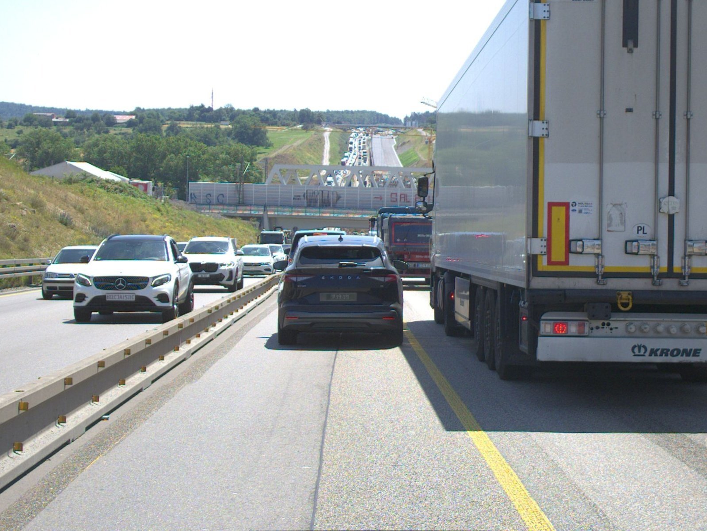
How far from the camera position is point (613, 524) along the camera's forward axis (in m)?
8.25

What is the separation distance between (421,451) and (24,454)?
10.1 feet

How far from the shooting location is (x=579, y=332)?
43.3ft

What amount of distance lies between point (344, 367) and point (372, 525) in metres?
10.2

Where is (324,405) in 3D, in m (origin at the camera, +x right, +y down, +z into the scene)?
(-0.26, 1.28, 13.94)

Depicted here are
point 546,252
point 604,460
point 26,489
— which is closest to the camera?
point 26,489

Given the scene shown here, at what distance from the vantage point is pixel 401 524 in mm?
8225

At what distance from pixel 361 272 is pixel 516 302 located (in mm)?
5408

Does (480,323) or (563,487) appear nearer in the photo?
(563,487)

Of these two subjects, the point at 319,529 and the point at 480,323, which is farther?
the point at 480,323

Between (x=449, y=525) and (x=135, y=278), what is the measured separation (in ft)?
68.6

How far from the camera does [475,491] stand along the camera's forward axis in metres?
9.25

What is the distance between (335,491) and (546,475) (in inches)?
61.6

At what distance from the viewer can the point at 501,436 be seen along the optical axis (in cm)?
1192

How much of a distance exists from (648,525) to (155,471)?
3.32 meters

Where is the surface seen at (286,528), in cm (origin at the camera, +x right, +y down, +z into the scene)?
(-36, 138, 802)

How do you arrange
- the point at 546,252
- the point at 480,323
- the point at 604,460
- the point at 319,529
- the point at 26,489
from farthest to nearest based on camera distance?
the point at 480,323
the point at 546,252
the point at 604,460
the point at 26,489
the point at 319,529

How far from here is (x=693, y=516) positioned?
842 centimetres

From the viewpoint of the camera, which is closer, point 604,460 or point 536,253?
point 604,460

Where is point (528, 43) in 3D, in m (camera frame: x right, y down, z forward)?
(1.70, -2.14, 14.70)

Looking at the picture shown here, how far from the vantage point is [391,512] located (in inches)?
335

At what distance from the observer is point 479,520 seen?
8.28m

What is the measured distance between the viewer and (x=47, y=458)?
9.84 metres
